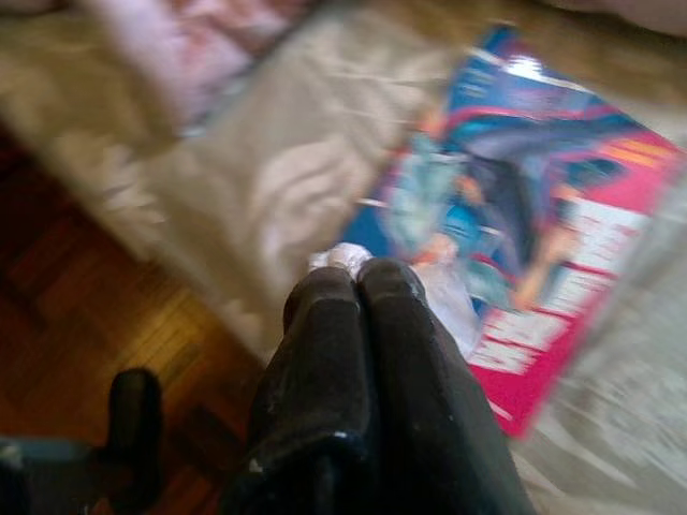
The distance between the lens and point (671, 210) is 8.8 in.
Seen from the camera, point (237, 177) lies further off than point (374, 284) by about 8.1 in.
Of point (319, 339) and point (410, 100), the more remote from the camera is point (410, 100).
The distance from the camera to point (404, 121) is 10.7 in.
